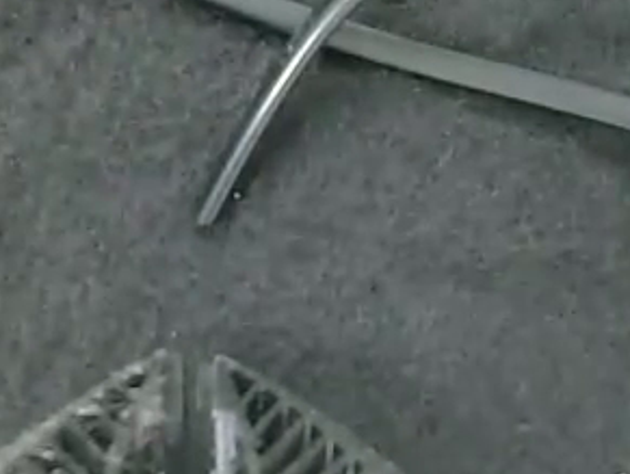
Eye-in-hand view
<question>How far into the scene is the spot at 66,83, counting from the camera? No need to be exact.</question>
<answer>14cm</answer>
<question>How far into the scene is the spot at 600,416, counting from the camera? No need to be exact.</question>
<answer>15cm</answer>
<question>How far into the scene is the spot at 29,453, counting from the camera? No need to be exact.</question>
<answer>11cm</answer>
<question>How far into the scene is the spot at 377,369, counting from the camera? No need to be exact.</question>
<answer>15cm</answer>
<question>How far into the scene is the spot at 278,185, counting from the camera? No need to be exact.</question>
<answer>15cm</answer>
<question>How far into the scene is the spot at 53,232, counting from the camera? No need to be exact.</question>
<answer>14cm</answer>
